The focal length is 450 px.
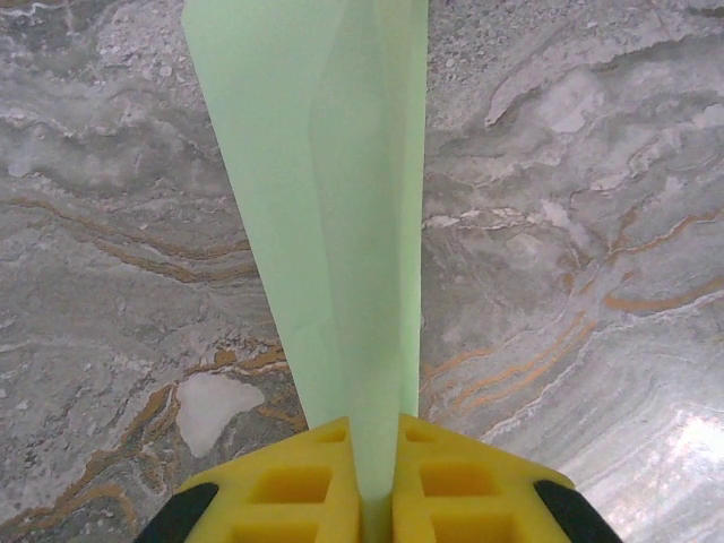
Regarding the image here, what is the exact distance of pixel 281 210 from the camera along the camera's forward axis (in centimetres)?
12.2

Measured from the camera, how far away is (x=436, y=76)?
0.136 m

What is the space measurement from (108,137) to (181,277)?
0.051 meters

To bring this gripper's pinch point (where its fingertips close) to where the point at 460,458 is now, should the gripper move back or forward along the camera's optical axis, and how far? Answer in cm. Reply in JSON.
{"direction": "back", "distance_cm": 2.3}

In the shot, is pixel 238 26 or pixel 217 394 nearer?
pixel 217 394

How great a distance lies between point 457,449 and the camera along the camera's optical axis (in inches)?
2.86

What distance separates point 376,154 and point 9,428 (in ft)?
0.384

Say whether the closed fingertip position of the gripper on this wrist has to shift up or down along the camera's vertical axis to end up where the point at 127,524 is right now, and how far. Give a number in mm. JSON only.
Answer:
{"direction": "down", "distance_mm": 24}

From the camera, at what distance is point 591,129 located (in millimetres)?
131

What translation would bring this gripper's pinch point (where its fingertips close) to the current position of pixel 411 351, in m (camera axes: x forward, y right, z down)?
(0.020, 0.010, -0.015)

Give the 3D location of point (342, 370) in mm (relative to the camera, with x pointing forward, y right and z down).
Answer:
(110, -6, 24)

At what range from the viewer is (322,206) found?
12.2 centimetres

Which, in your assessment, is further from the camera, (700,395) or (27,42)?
(27,42)

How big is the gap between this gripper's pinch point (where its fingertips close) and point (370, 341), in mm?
25

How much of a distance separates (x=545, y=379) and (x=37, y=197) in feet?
0.486

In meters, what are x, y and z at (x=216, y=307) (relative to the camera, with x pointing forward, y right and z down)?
(0.117, -0.040, 0.009)

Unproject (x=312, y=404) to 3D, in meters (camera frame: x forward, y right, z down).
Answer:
(0.109, -0.014, 0.033)

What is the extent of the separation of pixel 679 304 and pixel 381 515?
101 millimetres

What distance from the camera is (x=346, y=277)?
0.116 m

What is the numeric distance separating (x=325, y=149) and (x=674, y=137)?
0.339 ft

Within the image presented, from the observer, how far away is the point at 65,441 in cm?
10.8

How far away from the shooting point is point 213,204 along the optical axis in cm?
12.5

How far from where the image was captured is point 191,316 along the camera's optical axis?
11.6 centimetres

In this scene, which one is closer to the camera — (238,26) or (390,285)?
(390,285)

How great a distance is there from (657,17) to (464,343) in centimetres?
12.5
